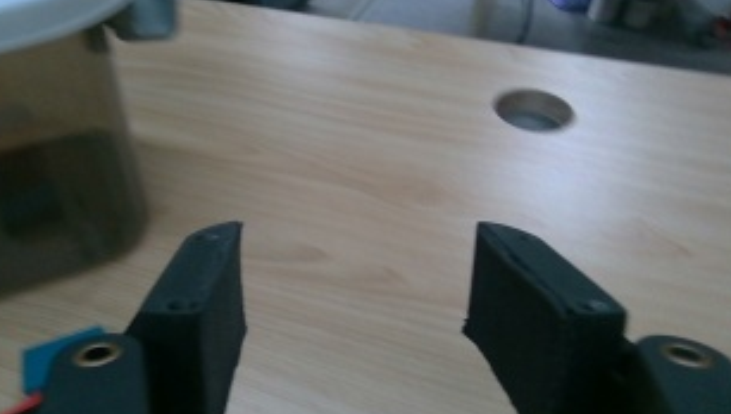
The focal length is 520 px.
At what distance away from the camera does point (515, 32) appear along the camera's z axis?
1854 millimetres

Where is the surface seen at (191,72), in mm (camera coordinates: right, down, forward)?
(-127, -98, 372)

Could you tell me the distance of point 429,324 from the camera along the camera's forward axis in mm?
225

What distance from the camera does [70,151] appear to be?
0.706ft

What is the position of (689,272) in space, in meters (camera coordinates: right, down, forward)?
(0.149, 0.031, 0.254)

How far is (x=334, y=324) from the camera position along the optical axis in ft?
0.730

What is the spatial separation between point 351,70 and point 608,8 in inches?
74.38

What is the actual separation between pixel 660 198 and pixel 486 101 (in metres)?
0.119

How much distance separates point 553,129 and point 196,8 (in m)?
0.316

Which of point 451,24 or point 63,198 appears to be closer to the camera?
point 63,198

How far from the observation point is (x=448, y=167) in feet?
0.993

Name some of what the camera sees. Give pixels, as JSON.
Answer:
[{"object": "blue brick", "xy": [44, 362]}]

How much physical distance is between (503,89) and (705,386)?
1.054ft

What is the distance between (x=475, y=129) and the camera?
33.0 centimetres

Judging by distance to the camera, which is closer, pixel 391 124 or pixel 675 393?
pixel 675 393

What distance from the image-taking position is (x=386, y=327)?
223mm

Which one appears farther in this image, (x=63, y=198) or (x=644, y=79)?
(x=644, y=79)

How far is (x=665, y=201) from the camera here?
0.289 metres
